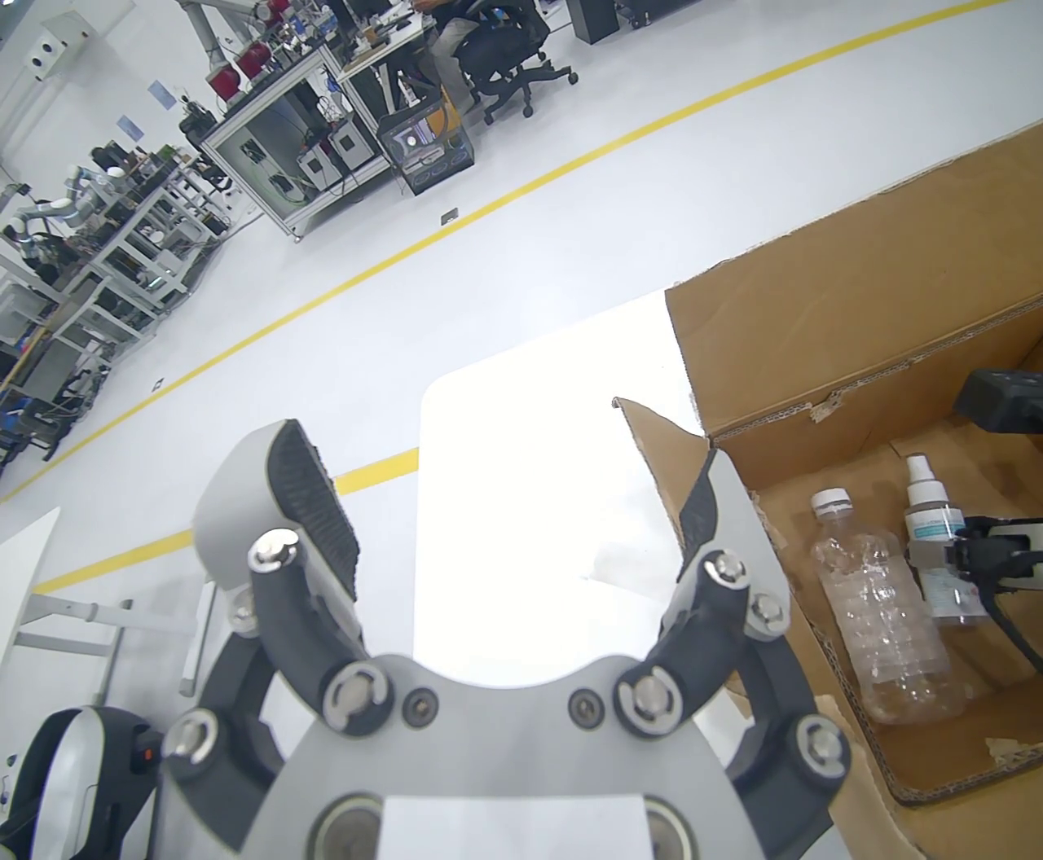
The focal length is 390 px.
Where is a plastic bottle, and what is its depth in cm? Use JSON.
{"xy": [878, 620], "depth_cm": 29.2}
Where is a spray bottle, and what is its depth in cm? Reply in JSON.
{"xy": [927, 513], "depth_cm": 29.4}
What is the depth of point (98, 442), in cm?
301.9
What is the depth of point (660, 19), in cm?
251.2
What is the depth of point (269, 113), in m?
2.66
